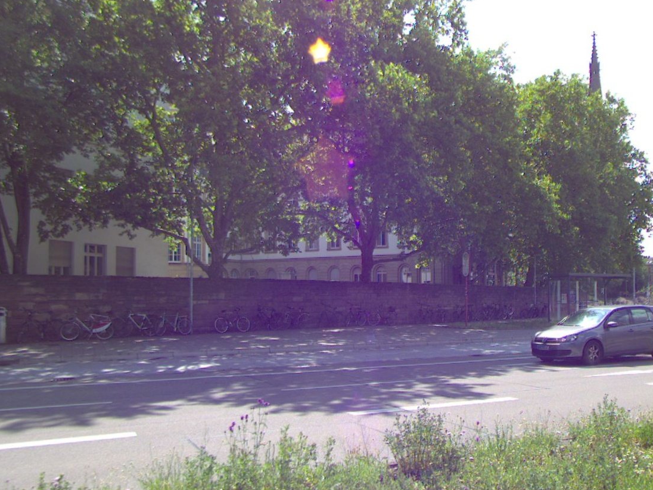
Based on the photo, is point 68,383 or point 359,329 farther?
point 359,329

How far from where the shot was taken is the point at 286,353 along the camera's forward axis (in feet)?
57.3

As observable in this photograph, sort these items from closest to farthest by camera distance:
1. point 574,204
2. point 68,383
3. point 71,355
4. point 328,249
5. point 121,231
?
1. point 68,383
2. point 71,355
3. point 121,231
4. point 574,204
5. point 328,249

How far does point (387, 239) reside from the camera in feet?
209

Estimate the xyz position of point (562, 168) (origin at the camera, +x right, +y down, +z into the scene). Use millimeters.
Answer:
(14123, -4377, 34522)

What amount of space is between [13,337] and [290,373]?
11947mm

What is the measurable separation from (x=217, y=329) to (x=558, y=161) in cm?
2296

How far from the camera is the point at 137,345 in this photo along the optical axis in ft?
58.5

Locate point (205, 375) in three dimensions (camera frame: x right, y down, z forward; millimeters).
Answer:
(-2634, 2734, 12866)

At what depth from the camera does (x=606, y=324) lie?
14651 mm

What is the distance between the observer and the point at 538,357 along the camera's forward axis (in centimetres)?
1492

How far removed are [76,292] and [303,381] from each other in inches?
537

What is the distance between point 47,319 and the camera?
2067cm

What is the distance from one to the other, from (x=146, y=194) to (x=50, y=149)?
7.70m

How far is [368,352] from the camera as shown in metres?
17.7

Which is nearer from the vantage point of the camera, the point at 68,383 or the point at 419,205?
the point at 68,383

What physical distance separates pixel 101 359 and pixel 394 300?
1865cm

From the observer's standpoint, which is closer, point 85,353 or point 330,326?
point 85,353

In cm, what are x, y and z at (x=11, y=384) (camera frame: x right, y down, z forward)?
(-614, 264, 1177)

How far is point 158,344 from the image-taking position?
1794 centimetres

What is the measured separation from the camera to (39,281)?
2107 cm

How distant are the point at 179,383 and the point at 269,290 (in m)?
15.2

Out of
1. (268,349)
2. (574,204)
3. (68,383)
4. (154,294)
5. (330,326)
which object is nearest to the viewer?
(68,383)
